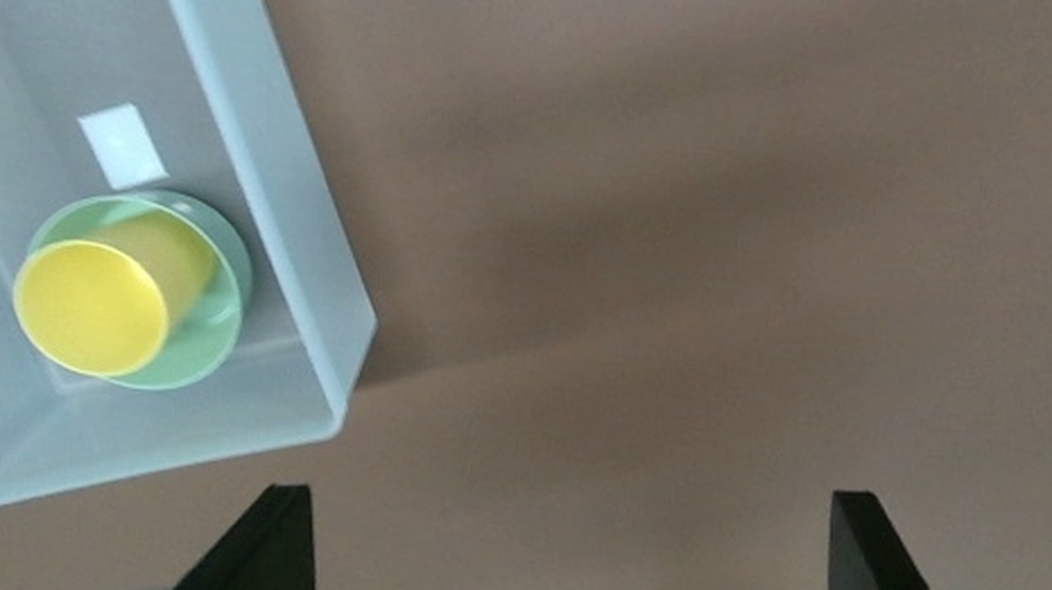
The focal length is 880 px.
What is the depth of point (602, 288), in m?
0.540
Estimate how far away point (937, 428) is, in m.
0.571
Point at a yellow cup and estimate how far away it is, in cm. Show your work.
Location: (98, 299)
Endpoints: (50, 242), (170, 327)
Span in the image = √((170 − 50)² + (327 − 242)²) = 147 px
Actual span ≈ 7.1 cm
Distance from the camera = focal length × actual span ÷ span in the image = 880 × 7.1 ÷ 147 = 42.5 cm
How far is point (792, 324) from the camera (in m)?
0.547
